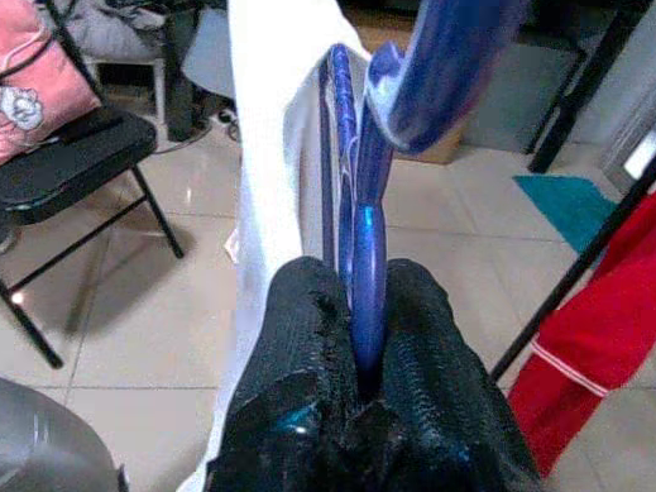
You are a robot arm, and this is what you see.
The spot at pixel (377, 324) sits 72 mm from the camera.
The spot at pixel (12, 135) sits 917 mm from the camera.
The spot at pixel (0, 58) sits 895 mm from the camera.
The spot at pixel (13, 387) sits 432 mm from the camera.
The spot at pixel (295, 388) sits 61 mm from the camera.
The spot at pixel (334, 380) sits 62 mm from the camera.
